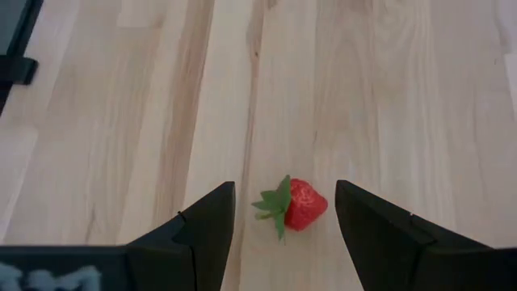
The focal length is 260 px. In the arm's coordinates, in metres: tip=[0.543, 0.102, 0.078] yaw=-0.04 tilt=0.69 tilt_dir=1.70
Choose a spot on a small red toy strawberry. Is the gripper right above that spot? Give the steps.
Small red toy strawberry: at (293, 203)
Where the gripper would land: (289, 204)
Gap right in the picture ≈ 0.002 m
Gap up in the picture ≈ 0.000 m
Picture right, in the arm's axes = (cos(yaw), sin(yaw)) = (cos(-0.04), sin(-0.04)) = (0.999, -0.040)
Picture up, in the arm's axes = (-sin(yaw), cos(yaw)) = (0.040, 0.999)
Move = gap right × picture right + gap up × picture up = 0.002 × (0.999, -0.040) + 0.000 × (0.040, 0.999) = (0.002, 0.000) m
Target = tip + move = (0.543, 0.102) + (0.002, 0.000) = (0.545, 0.102) m
Length of the move = √(0.002² + 0.000²) = 0.002 m
Lined up (within 0.02 m)? 0.002 < 0.02, so yes
